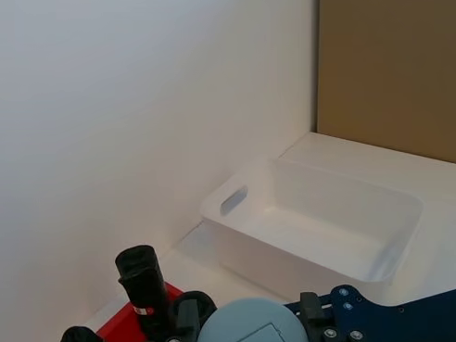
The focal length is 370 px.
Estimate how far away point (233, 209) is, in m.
0.656
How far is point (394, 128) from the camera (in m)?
0.847
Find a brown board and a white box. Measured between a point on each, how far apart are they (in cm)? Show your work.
Brown board: pixel (424, 53), depth ≈ 73.5 cm
White box: pixel (298, 228), depth ≈ 67.5 cm
Gap across the image ≈ 43.8 cm
Depth gap = 73.5 − 67.5 = 6.0 cm
Total distance = √(gap across the image² + depth gap²) = √(43.8² + 6.0²) = 44.2 cm
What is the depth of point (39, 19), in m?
0.394
